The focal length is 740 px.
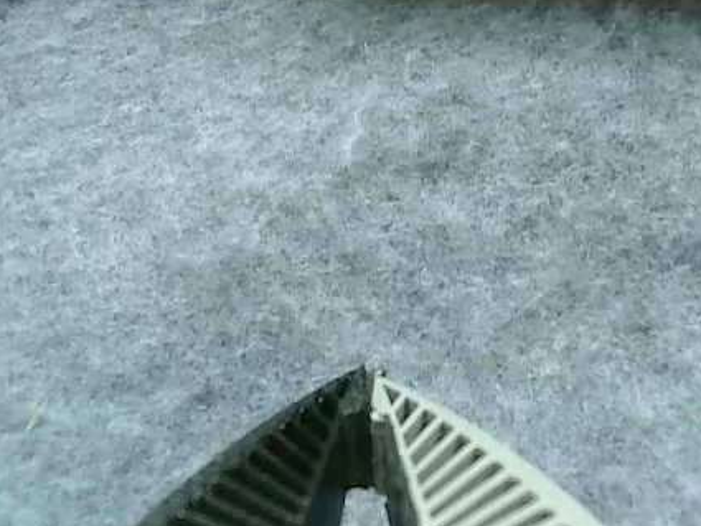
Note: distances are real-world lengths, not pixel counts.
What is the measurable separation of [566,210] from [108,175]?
0.099m

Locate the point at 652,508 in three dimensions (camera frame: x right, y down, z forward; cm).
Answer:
(5.8, 4.8, 13.9)

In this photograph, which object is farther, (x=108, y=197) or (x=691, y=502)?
(x=108, y=197)

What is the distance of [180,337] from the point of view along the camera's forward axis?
0.514ft

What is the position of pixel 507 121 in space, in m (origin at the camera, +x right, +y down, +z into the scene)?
(0.034, -0.031, 0.161)

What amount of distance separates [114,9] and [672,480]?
158mm

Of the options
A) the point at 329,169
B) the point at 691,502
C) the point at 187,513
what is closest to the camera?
the point at 187,513

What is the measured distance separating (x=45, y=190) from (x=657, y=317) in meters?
0.132

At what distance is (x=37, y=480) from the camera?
0.153 meters

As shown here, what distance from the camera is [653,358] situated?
0.479ft

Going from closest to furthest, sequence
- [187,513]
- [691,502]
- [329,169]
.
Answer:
[187,513] < [691,502] < [329,169]

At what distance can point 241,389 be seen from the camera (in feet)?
0.502

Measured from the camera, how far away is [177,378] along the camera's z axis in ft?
0.508

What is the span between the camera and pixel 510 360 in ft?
0.488

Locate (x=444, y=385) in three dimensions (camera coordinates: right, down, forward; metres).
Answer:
(0.019, 0.025, 0.149)

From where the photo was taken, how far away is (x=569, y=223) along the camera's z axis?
6.07 inches

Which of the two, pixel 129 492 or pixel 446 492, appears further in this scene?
pixel 129 492

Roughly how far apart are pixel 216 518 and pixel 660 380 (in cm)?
9.4

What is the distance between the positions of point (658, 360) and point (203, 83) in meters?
0.115

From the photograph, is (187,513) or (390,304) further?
(390,304)

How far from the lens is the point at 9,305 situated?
16.2 centimetres

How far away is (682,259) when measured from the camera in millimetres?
150

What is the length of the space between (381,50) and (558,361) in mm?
79
